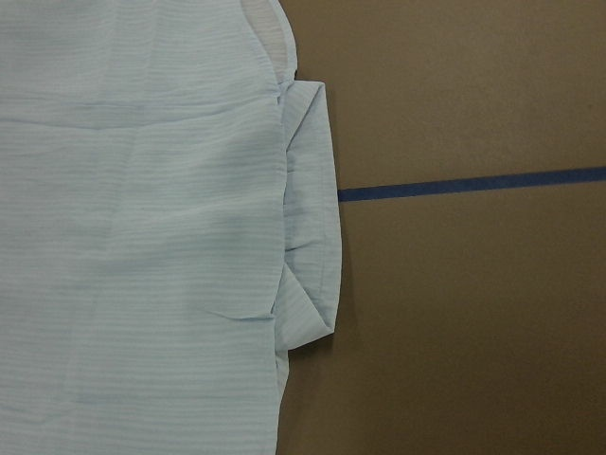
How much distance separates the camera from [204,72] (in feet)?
1.300

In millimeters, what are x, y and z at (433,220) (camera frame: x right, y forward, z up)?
(90, 305, 4)

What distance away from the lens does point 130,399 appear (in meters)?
0.311

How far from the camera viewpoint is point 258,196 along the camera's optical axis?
340 millimetres

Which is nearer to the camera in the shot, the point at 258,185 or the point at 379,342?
the point at 379,342

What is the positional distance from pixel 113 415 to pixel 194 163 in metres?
0.199

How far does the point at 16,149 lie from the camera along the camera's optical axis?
0.417 metres

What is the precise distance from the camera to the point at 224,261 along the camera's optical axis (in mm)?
330

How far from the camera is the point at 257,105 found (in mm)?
369

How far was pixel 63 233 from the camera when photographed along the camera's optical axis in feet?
1.212

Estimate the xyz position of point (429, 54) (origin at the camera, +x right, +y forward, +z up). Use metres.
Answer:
(0.099, 0.347, 0.136)

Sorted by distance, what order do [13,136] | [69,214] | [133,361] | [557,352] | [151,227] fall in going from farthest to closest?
[13,136] > [69,214] > [151,227] > [133,361] > [557,352]

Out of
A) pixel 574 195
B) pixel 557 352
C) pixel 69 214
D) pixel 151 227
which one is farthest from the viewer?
pixel 69 214

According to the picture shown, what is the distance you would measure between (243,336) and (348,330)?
7.4cm

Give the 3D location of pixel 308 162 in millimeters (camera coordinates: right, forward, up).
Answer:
(3, 342, 50)

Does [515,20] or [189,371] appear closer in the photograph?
[189,371]

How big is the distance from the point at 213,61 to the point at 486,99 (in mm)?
236

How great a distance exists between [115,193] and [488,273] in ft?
0.974

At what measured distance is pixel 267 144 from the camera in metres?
0.354

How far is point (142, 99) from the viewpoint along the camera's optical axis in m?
0.401

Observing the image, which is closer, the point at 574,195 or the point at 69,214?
the point at 574,195

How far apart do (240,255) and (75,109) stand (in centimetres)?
23.4

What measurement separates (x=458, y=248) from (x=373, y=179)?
0.257 ft
